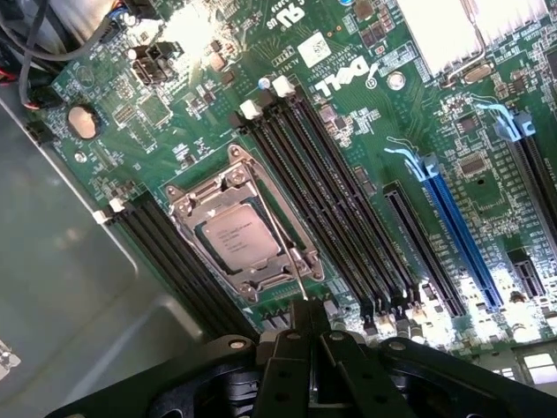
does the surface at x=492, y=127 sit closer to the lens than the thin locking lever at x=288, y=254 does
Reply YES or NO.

YES

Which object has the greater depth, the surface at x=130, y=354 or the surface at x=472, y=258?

surface at x=130, y=354

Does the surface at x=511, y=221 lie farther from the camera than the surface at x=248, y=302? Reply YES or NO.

NO

